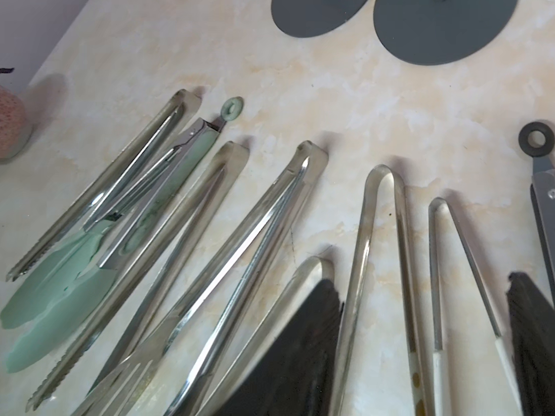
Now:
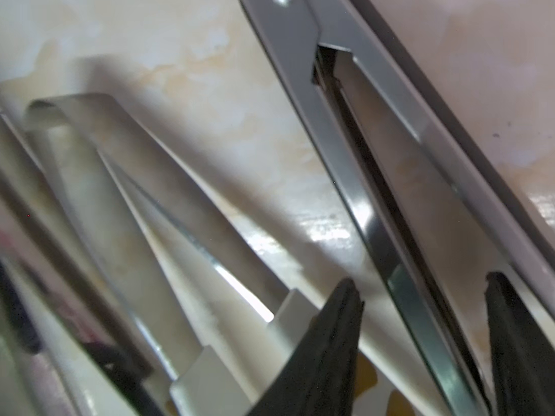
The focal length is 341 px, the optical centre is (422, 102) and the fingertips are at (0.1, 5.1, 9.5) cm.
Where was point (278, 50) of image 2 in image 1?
[543, 214]
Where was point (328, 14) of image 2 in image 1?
out of view
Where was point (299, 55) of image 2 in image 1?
[552, 220]
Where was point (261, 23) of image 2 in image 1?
[540, 202]
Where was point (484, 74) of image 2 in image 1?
out of view
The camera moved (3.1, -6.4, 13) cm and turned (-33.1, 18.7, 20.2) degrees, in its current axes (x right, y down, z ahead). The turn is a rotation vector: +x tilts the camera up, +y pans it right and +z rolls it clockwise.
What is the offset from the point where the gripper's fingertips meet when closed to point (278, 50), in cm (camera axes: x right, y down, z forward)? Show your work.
In image 1: (543, 214)
Lens distortion: small
Corrected for the turn = (543, 214) rotated by (33.1, -18.7, -20.2) degrees = (421, -14)
Shift in x = 421 − 278 = 143 px
Pixels from centre = 421 − 422 = -1 px
Depth = (focal length × move right − pixels from centre × move ahead) ÷ shift = (341 × 3.1 − (-1) × 13) ÷ 143 = (1057.1 − (-13)) ÷ 143 = 1070.1 ÷ 143 = 7.5 cm
Right of the camera = (x − centre x) × depth ÷ focal length = (278 − 422) × 7.5 ÷ 341 = -3.2 cm
Down from the camera = (y − centre y) × depth ÷ focal length = (50 − 102) × 7.5 ÷ 341 = -1.1 cm
From the fingertips = (right, down, depth) − fingertips = (-3.2, -1.1, 7.5) − (0.1, 5.1, 9.5) = (-3.3, -6.2, -2.0) cm
Between the fingers? no
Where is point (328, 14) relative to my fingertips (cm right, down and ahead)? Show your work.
In image 1: out of view, so can't triangulate
Depth by eye ≈ 7.6 cm
Right of the camera ≈ -2.1 cm
Down from the camera ≈ -1.8 cm
From the fingertips = (right, down, depth) − fingertips = (-2.1, -1.8, 7.6) − (0.1, 5.1, 9.5) = (-2.2, -6.9, -1.9) cm
Between the fingers? no
